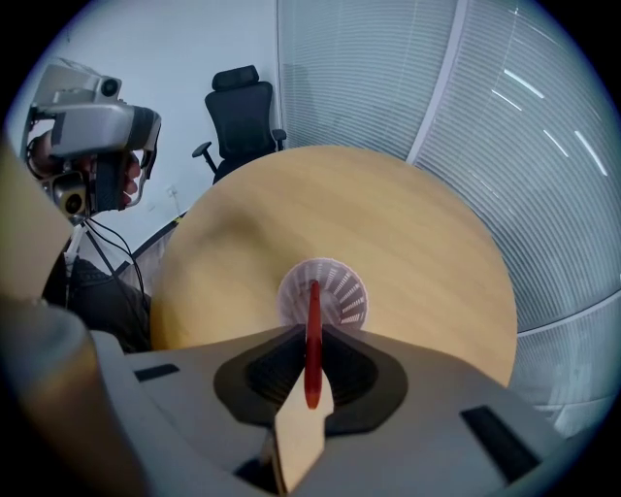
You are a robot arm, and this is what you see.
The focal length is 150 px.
The camera's distance to the spot at <298, 232> comes out to 29.5 centimeters.
The spot at <270, 145> sits 105.6 centimeters from the camera.
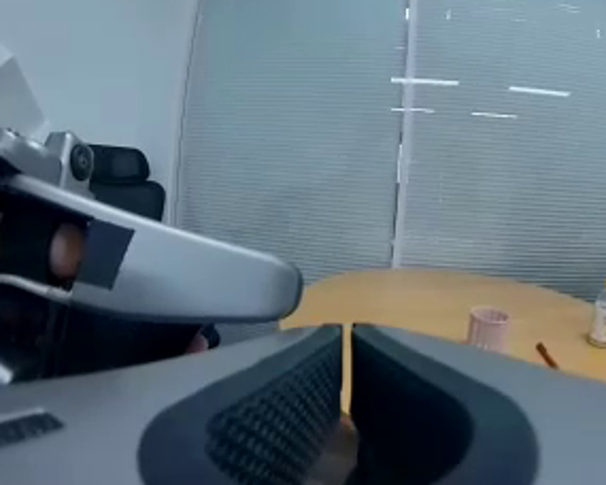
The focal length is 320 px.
The camera's distance to the spot at <566, 111> comes out to 102.4 centimeters.
The spot at <530, 171> sits 113.1 centimeters from the camera.
